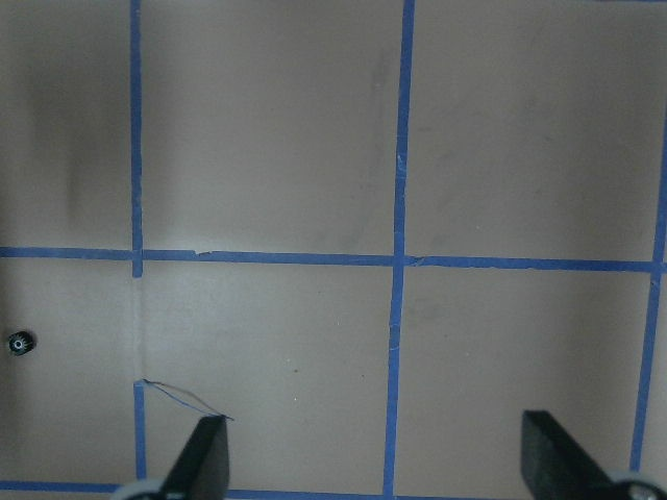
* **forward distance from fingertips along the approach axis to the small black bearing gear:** 29.7 centimeters.
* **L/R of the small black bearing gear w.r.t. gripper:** Left.
